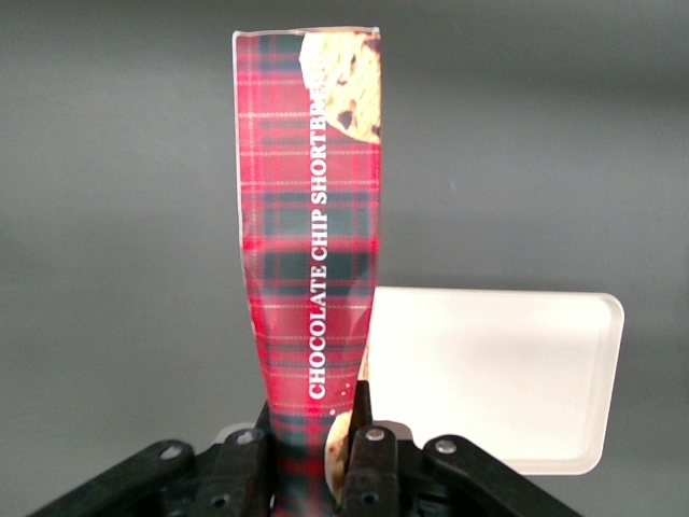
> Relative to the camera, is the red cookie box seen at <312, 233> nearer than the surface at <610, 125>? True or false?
true
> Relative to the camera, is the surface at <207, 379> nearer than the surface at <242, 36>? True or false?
false
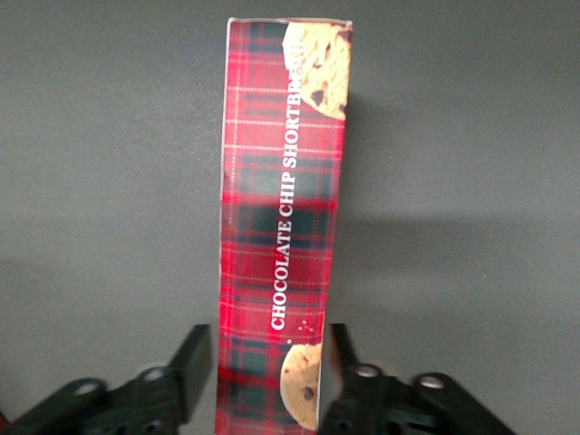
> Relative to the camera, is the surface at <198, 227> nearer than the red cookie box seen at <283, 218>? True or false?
false
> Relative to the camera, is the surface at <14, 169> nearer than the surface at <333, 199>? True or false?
false
